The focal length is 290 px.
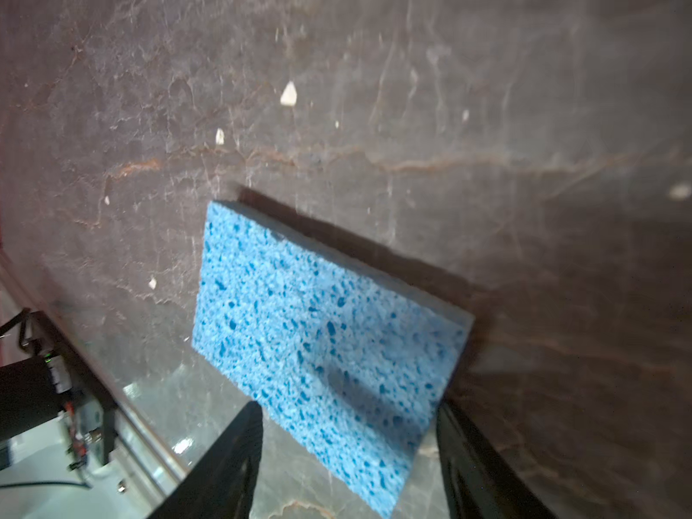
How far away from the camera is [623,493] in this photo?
0.262ft

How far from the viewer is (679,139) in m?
0.066

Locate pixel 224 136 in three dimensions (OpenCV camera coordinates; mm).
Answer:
(-61, -58, 145)

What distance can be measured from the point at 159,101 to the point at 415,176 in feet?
0.540

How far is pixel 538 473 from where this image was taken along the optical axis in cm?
9.1

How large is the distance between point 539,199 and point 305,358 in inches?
3.69

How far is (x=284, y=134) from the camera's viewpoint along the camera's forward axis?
125 mm

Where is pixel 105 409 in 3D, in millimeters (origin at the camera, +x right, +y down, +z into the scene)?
(-210, 122, 255)

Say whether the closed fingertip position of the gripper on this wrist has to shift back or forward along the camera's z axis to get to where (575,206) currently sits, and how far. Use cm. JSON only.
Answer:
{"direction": "back", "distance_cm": 1.8}

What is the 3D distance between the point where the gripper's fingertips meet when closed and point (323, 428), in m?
0.024

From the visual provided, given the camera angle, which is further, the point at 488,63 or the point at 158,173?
the point at 158,173

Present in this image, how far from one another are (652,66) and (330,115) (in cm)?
9.1

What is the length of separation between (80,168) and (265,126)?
0.219 meters

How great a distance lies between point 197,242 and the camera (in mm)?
169

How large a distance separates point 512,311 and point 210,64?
16.8 centimetres

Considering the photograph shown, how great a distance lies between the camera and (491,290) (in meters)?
0.091

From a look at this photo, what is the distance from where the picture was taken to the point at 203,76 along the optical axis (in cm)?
14.7

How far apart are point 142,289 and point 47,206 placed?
191mm

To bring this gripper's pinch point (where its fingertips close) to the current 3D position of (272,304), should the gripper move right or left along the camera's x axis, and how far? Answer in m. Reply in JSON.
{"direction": "left", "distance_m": 0.029}

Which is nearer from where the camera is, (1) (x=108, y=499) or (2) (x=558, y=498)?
(2) (x=558, y=498)

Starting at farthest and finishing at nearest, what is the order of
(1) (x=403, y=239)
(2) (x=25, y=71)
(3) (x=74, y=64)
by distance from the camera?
(2) (x=25, y=71) → (3) (x=74, y=64) → (1) (x=403, y=239)

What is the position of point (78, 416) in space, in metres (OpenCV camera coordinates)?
(-0.256, 0.140, 0.280)

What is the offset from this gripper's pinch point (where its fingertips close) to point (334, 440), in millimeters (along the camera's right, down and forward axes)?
(-3, 16, 17)

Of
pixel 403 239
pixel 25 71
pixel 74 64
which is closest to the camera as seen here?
pixel 403 239

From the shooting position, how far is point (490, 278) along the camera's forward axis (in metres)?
0.091

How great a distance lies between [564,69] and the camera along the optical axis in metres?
0.075

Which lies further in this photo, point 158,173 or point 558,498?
point 158,173
